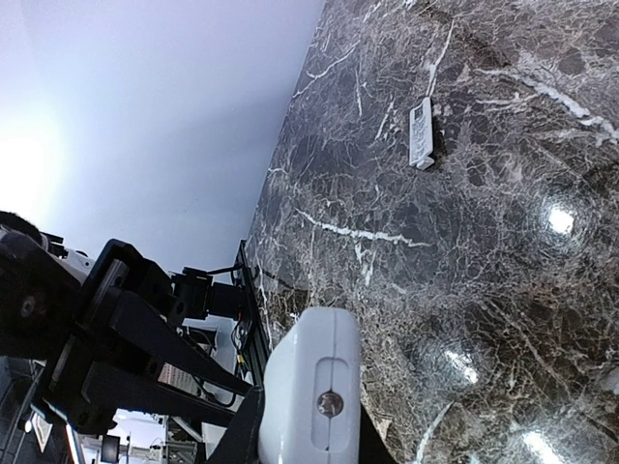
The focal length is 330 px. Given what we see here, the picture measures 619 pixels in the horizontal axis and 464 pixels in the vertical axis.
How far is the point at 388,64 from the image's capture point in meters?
0.29

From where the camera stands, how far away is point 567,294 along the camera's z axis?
10.6cm

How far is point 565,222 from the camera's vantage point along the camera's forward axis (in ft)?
0.37

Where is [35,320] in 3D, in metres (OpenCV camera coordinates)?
(-0.087, 0.029, 0.082)

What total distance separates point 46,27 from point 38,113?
7.93 inches

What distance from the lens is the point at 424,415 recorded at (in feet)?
0.53

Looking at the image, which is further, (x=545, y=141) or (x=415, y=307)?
(x=415, y=307)

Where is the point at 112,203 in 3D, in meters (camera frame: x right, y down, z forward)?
(-0.431, -0.067, 0.678)

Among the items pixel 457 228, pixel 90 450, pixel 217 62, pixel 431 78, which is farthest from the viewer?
pixel 90 450

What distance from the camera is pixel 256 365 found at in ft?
1.55

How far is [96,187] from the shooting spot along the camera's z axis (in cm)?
65.4

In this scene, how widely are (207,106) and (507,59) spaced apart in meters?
0.62

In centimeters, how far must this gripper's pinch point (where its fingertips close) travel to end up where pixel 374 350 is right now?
14.6

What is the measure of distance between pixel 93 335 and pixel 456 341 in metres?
0.18

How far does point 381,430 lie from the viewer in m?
0.07

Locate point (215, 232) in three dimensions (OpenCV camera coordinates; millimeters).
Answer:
(-200, -1, 763)

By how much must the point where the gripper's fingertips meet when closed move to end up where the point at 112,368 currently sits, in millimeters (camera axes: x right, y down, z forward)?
(-81, 7, 26)

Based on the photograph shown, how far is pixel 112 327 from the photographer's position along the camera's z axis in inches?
4.97

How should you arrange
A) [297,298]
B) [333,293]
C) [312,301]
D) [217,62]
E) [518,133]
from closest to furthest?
[518,133] < [333,293] < [312,301] < [297,298] < [217,62]

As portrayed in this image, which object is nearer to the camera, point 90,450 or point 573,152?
point 573,152

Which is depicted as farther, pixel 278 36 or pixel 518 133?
pixel 278 36

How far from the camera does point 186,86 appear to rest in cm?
62.7

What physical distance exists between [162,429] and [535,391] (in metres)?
4.20

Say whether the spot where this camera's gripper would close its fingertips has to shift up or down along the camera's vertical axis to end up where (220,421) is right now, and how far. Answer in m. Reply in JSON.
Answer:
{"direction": "down", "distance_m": 0.029}

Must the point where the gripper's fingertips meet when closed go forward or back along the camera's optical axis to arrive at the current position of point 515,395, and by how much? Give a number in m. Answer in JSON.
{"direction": "forward", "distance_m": 0.022}

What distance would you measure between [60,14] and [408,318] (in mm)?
857

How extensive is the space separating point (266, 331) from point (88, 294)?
13.93 inches
